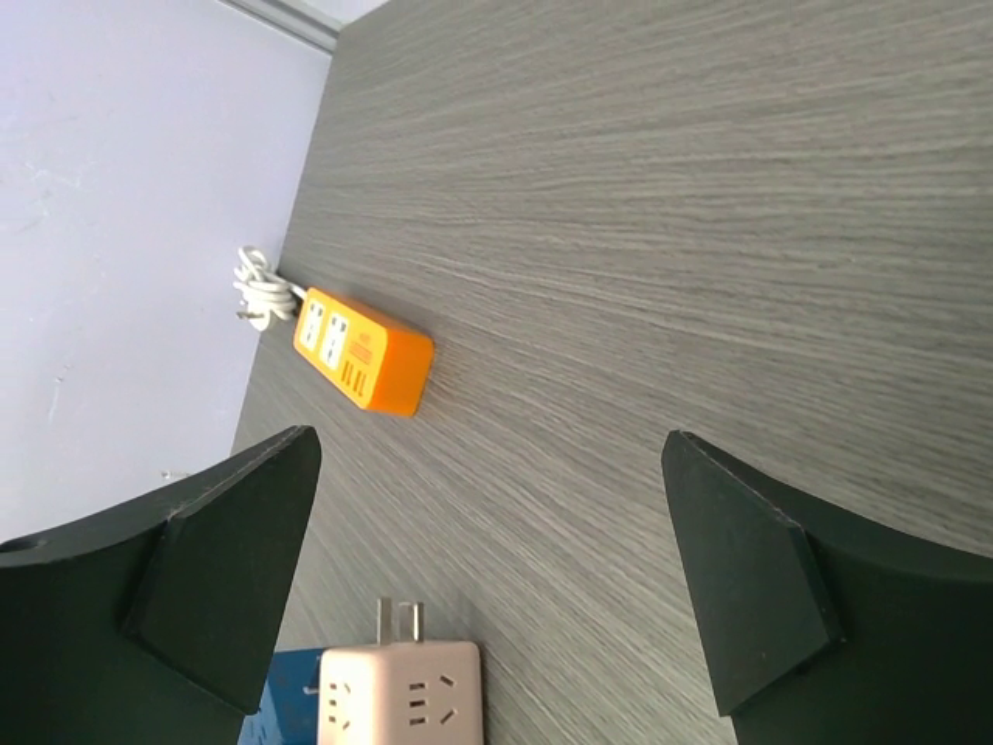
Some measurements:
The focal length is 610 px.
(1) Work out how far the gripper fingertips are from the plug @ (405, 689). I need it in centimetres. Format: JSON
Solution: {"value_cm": 14.7}
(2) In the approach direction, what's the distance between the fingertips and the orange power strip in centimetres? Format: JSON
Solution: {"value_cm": 14.2}
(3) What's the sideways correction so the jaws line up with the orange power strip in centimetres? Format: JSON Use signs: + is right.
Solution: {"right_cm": -6.6}
